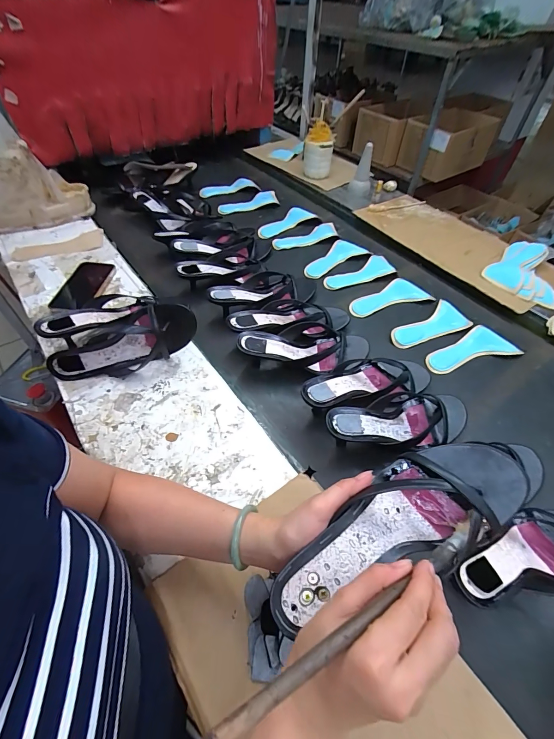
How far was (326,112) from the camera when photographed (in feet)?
3.605

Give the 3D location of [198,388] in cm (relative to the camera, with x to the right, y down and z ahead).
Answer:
(-13.2, 3.2, 56.1)

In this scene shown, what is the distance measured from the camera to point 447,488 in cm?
29.7

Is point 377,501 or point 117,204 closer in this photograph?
point 377,501

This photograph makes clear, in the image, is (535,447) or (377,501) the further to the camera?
(535,447)

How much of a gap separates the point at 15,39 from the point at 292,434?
40.82 inches

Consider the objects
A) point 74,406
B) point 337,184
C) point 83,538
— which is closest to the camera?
point 83,538

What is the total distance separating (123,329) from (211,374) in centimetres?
15.6

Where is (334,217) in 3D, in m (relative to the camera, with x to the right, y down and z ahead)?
(0.180, -0.472, 1.038)

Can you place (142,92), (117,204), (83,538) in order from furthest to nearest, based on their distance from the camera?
(117,204) → (142,92) → (83,538)

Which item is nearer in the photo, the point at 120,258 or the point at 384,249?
the point at 120,258

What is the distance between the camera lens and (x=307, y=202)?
1.071m

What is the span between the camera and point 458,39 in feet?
6.364

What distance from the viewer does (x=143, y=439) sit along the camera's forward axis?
50.5 centimetres

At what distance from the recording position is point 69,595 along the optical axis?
0.712ft

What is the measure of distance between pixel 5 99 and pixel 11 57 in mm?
91

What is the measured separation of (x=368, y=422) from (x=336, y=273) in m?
0.458

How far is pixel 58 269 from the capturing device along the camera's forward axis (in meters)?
0.754

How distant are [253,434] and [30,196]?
0.824m

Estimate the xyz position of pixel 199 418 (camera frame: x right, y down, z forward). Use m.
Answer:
(-0.122, 0.077, 0.527)

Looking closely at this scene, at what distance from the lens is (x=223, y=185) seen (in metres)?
1.110

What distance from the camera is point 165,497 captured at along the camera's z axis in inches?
14.00

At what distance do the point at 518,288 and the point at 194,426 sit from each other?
0.771 meters
